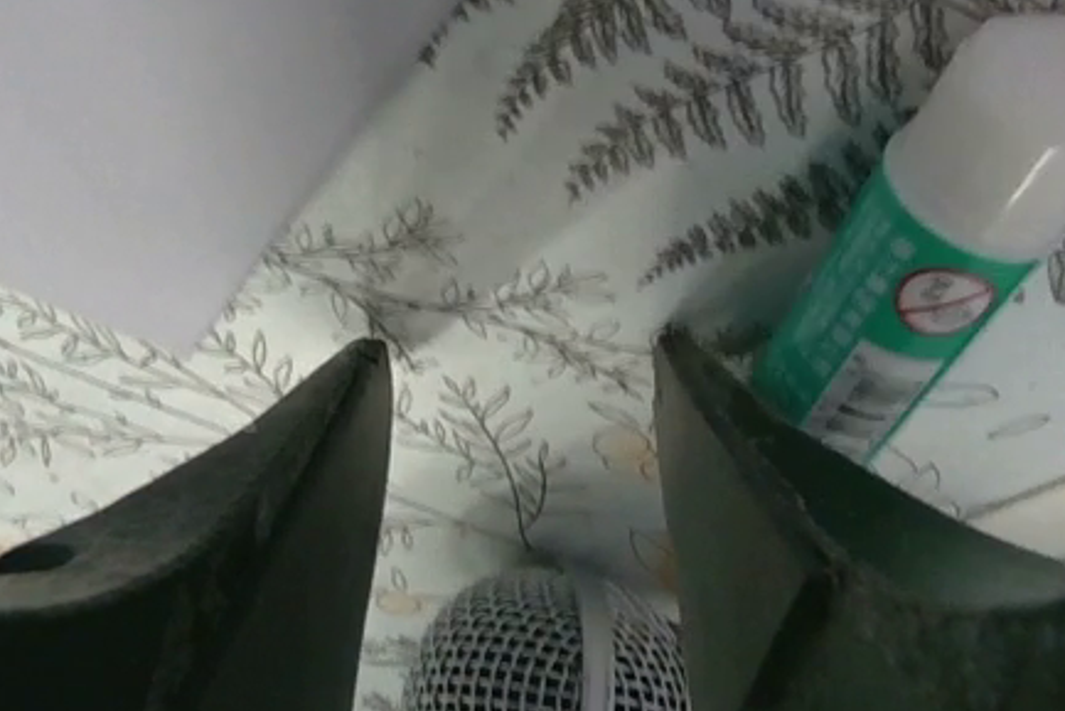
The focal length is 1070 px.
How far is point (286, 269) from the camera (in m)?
0.142
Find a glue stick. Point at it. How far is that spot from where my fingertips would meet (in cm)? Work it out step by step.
Where the fingertips would meet: pixel (520, 357), depth ~ 14.9 cm
Glue stick: pixel (1004, 151), depth ~ 10.3 cm
Forward = object depth - fingertip depth = 10.3 - 14.9 = -4.6 cm
Right of the fingertips ~ 4.7 cm
Down from the fingertips ~ -2.6 cm
Distance = sqrt(forward**2 + right**2 + down**2) = sqrt((-4.6)**2 + 4.7**2 + (-2.6)**2) = 7.1 cm
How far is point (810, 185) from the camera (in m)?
0.124
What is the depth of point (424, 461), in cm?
17.4
